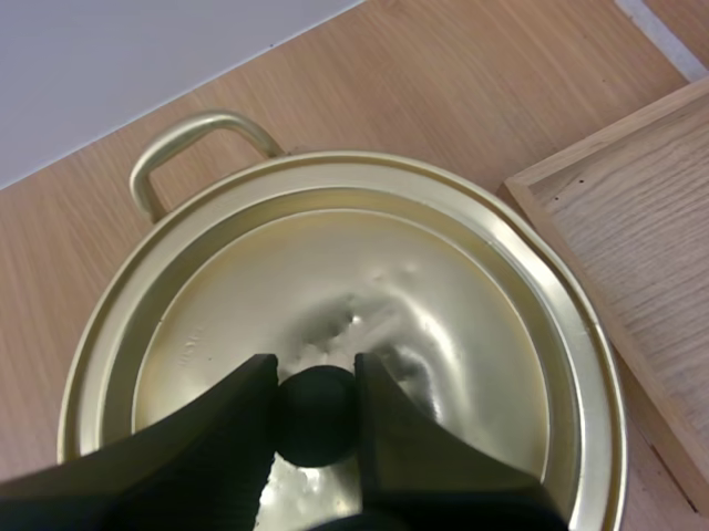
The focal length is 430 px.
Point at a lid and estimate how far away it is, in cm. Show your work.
Pixel: (314, 259)
Edge pixels: (106, 291), (610, 359)
Size in pixels = sqrt((610 - 106)^2 + (359 - 291)^2) = 509 px
Actual size ≈ 15.8 cm
Distance from the camera = focal length * actual size / size in pixels = 430 * 15.8 / 509 = 13.3 cm
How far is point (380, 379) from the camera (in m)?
0.105
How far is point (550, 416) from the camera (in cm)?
13.0
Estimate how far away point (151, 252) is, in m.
0.141
